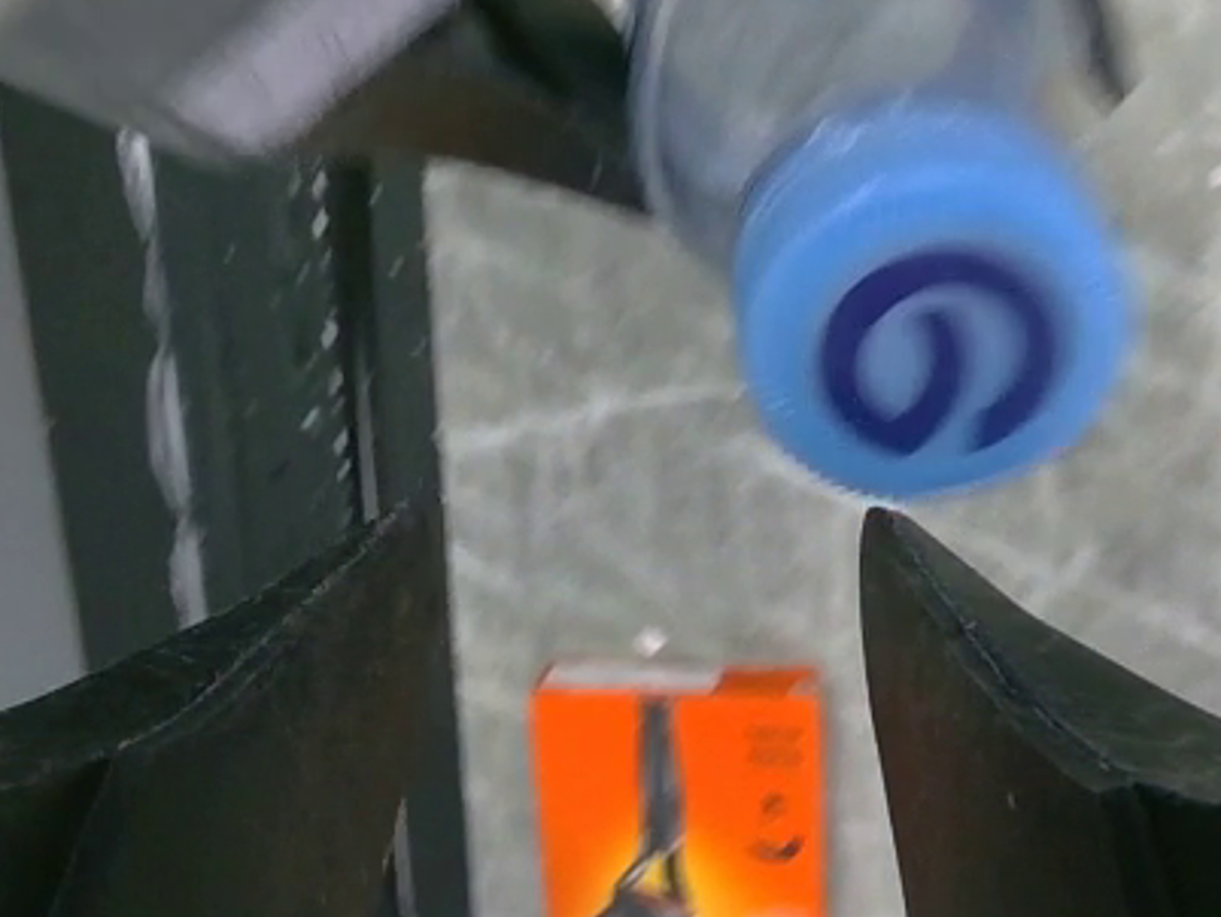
If the gripper fingers can only open to 5 centimetres, is the blue cap near (937, 323) narrow enough to fit between them?
Answer:
Yes.
Which direction in the image, down or up, should the bottle be moved toward the blue cap near (937, 323)?
Answer:
Down.
